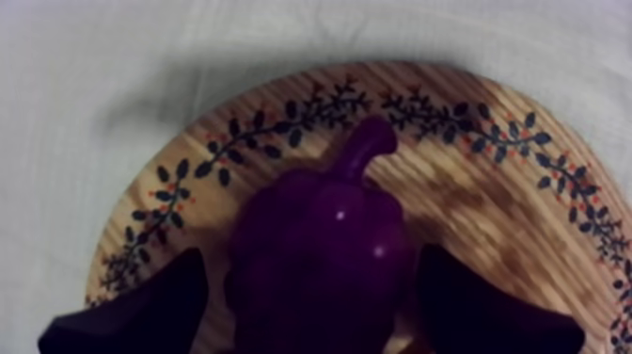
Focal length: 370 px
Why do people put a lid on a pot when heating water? A lid keeps the heat in, so the water boils faster.
how much further back is the spot at <127, 124> compared to the spot at <380, 249>
Roughly is fine. Use a full sentence. The range offset of the spot at <127, 124> beyond the spot at <380, 249> is 6 centimeters.
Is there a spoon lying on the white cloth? No, there is no spoon on the cloth.
From the spot at <323, 307>, how far is the spot at <175, 108>? Roughly is fine. Use a full sentence. A string stretched from the spot at <323, 307> to the spot at <175, 108> would measure 11 centimeters.
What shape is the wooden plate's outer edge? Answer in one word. Round
Based on this photo, what's the distance between the wooden board near <310, 106> and the spot at <361, 291>? Roughly is fine. Use a full sentence. The real-world distance between the wooden board near <310, 106> and the spot at <361, 291> is approximately 8 centimeters.
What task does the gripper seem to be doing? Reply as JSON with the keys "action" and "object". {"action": "picking up or placing", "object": "purple bunch-of-grapes-shaped item"}
